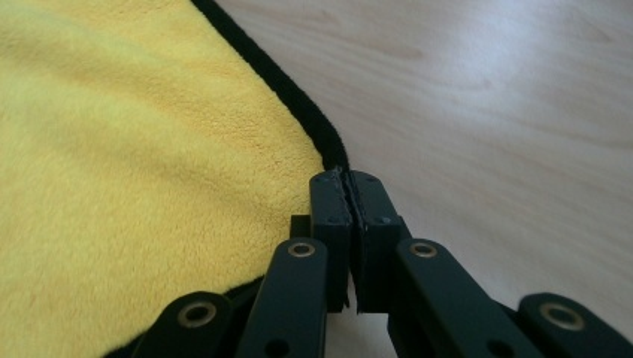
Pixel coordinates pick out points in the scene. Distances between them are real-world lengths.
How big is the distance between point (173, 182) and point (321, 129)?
56mm

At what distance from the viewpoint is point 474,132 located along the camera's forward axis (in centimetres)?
13.7

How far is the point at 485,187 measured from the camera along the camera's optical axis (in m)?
0.126

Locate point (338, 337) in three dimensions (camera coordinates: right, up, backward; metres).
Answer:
(0.007, -0.050, -0.102)

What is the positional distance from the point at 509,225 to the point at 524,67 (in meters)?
0.084

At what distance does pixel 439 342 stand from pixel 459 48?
14.9 cm

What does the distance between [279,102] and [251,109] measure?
0.012m

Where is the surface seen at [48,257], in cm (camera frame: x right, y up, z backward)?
(-7.3, -2.2, -8.8)

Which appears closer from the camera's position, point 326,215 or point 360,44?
point 326,215

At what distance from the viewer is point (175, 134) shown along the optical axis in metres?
0.110

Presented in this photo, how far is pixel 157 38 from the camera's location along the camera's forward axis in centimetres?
15.4

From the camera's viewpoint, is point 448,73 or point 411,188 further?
point 448,73

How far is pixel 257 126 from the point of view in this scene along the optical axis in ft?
0.387

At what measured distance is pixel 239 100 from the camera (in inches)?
4.93

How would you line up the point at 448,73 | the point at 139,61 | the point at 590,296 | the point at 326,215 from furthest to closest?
1. the point at 448,73
2. the point at 139,61
3. the point at 590,296
4. the point at 326,215

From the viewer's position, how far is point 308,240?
0.073 metres

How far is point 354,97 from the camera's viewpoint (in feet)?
0.468

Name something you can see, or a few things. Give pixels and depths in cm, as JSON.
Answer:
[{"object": "black hem", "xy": [299, 96], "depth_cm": 14.0}]
